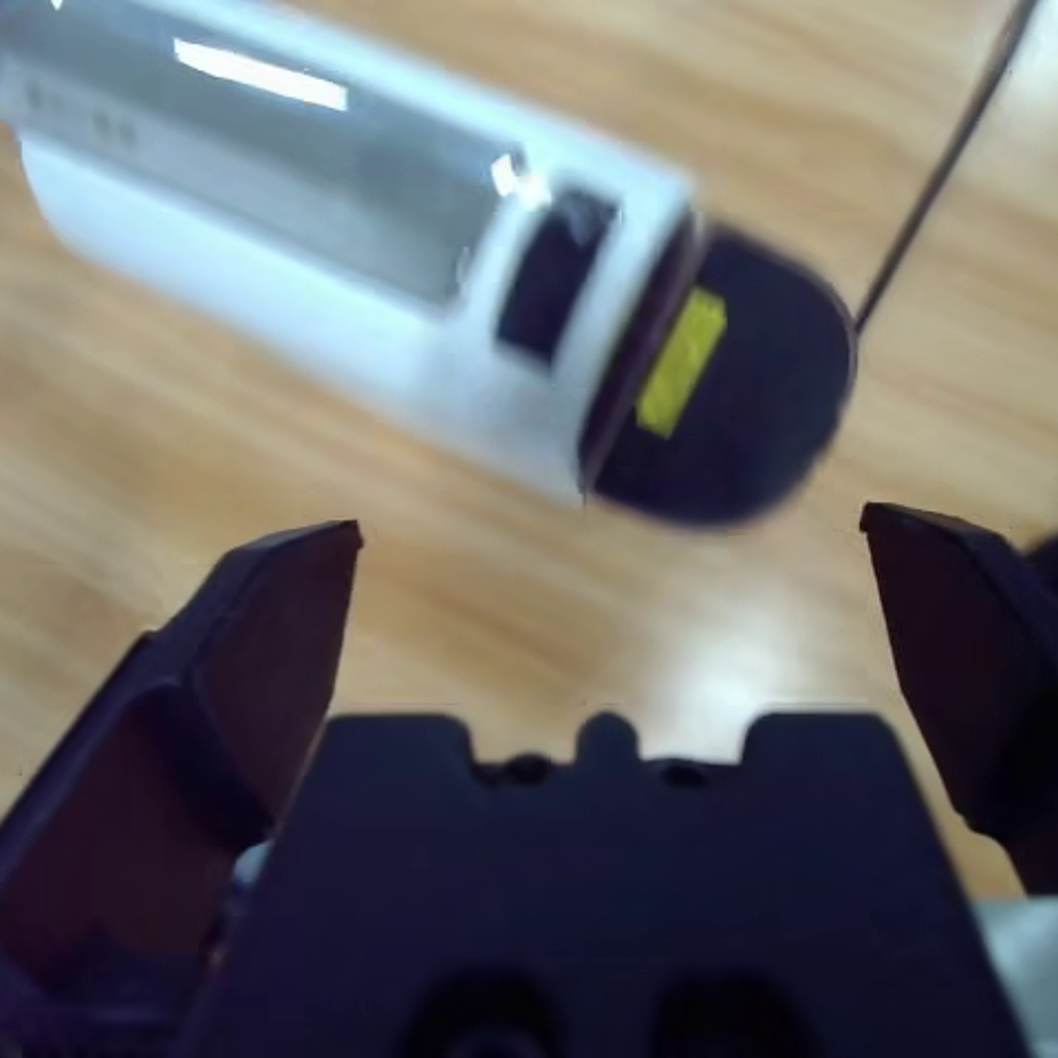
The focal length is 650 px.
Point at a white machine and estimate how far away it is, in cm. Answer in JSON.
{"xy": [486, 265], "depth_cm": 17.2}
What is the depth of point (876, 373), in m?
0.379
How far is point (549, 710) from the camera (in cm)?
40.0
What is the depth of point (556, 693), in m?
0.399
